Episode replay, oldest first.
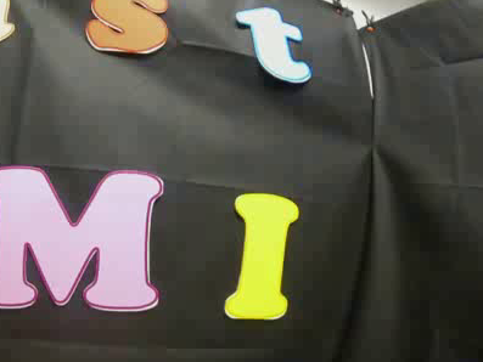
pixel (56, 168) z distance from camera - 77.0 centimeters
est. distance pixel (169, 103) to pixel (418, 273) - 77.4 centimeters
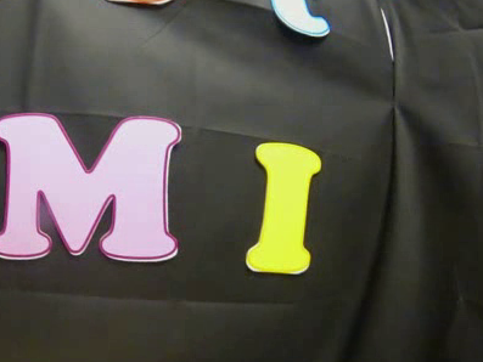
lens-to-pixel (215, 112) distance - 86.8 centimeters
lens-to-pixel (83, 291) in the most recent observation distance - 70.4 centimeters
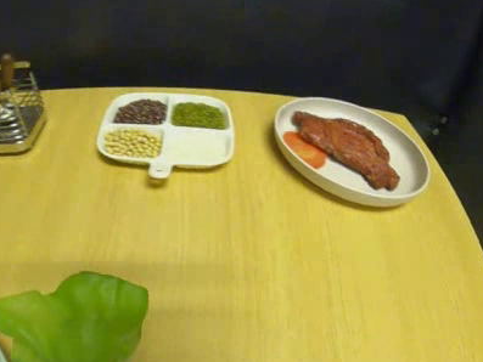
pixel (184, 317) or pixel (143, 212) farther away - pixel (143, 212)
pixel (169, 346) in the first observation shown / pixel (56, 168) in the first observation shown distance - 50.2 centimeters
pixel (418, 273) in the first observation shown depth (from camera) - 95.2 centimeters
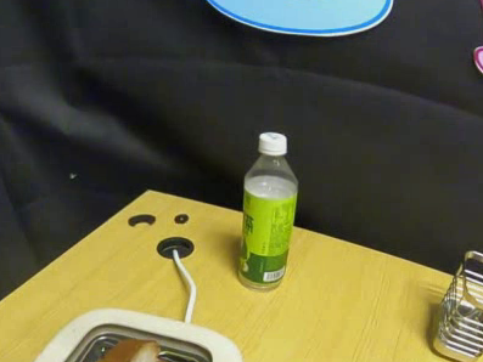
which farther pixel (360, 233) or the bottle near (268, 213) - pixel (360, 233)
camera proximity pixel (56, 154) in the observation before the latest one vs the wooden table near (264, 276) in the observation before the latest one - the wooden table near (264, 276) in the observation before the latest one
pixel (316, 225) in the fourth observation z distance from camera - 71.8 centimeters
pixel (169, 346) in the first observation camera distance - 76.9 centimeters
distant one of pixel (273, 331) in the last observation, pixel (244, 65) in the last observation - pixel (244, 65) in the last observation
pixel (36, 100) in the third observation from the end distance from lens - 73.1 centimeters
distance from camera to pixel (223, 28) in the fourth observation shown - 63.2 centimeters
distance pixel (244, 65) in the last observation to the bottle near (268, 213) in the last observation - 31.1 centimeters
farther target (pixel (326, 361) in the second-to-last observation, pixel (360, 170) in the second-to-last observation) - pixel (360, 170) in the second-to-last observation
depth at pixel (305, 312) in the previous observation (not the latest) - 33.0 centimeters
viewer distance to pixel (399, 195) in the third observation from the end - 100.7 centimeters
